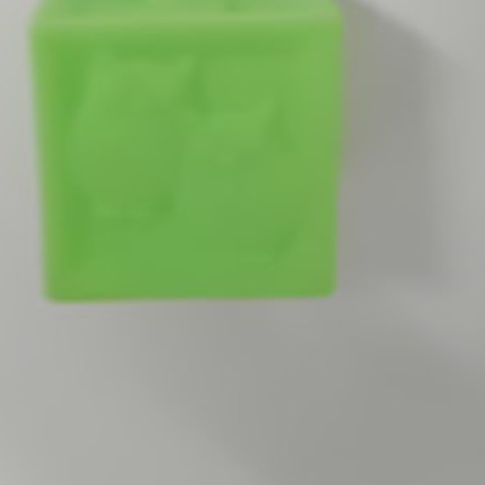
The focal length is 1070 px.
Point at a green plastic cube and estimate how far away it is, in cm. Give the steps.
Location: (188, 87)
Edges: (38, 136), (339, 132)
Apparent size = √((339 − 38)² + (136 − 132)²) = 301 px
Actual size ≈ 5.3 cm
Depth = focal length × actual size ÷ apparent size = 1070 × 5.3 ÷ 301 = 18.8 cm
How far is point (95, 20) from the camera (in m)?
0.185
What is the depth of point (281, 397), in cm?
26.2
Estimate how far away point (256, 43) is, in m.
0.185
